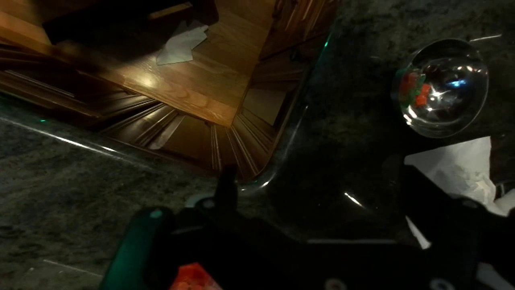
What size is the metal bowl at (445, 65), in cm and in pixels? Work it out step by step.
True span ≈ 12.4 cm
Edges: (401, 111), (485, 65)
Span in pixels = √((485 − 401)² + (111 − 65)²) = 96 px
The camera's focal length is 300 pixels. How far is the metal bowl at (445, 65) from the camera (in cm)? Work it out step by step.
Depth = focal length × true span ÷ span in pixels = 300 × 12.4 ÷ 96 = 38.8 cm
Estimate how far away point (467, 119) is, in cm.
38.0
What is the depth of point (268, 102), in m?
0.686
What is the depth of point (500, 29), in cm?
43.4
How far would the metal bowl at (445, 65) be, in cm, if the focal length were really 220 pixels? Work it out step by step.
Depth = focal length × true span ÷ span in pixels = 220 × 12.4 ÷ 96 = 28.4 cm
